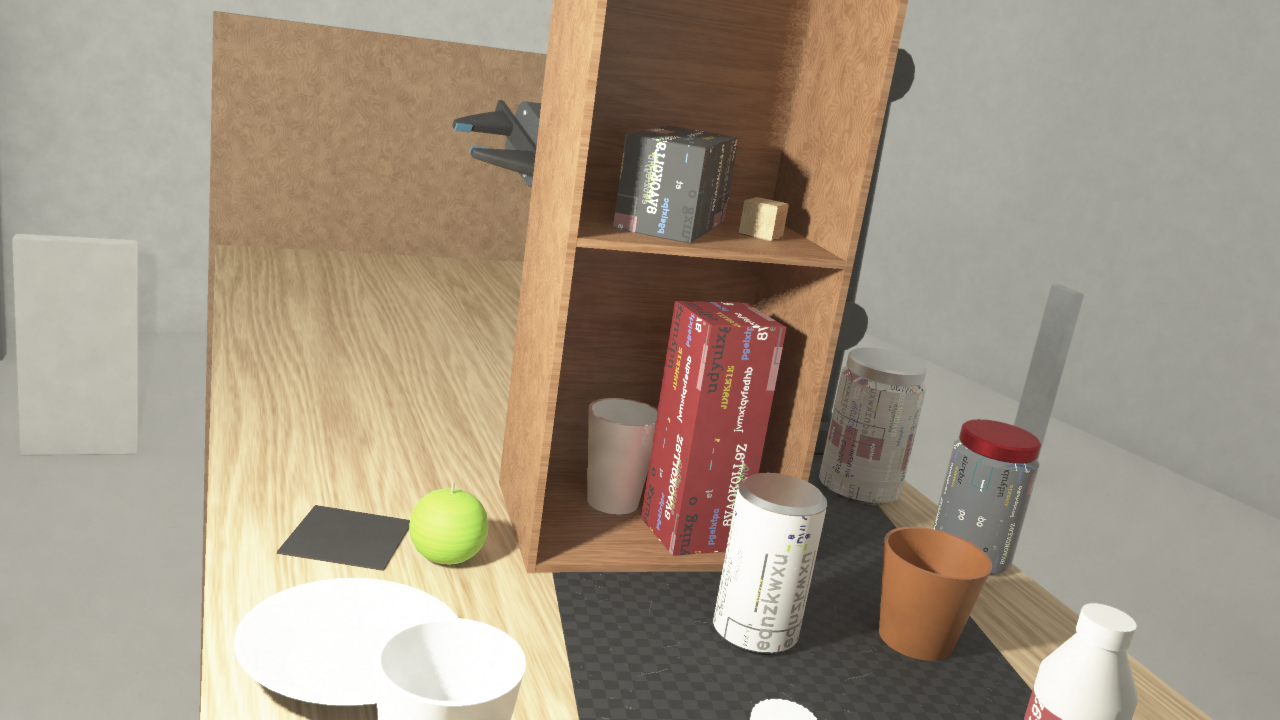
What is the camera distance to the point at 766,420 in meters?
0.900

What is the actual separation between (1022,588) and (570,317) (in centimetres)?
47.4

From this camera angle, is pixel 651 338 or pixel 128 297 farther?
pixel 128 297

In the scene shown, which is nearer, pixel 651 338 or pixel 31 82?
pixel 651 338

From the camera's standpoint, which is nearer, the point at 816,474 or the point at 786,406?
the point at 786,406

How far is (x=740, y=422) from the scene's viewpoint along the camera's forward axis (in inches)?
35.06

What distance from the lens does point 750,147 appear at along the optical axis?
3.168 feet

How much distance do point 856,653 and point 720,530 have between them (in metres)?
0.161

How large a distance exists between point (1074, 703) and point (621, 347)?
0.512 metres

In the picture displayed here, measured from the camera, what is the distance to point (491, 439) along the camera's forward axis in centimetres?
111.1

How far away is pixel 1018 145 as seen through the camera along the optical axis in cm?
464.3

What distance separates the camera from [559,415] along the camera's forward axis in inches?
39.58

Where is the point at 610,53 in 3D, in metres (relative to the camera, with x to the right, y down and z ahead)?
(-0.025, -0.259, 0.906)

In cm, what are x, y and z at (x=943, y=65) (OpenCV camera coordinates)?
(140.7, -136.5, 496.6)

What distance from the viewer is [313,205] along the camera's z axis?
1721 mm

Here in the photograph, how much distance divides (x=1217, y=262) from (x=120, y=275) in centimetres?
367.5

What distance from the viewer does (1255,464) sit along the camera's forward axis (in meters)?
3.863

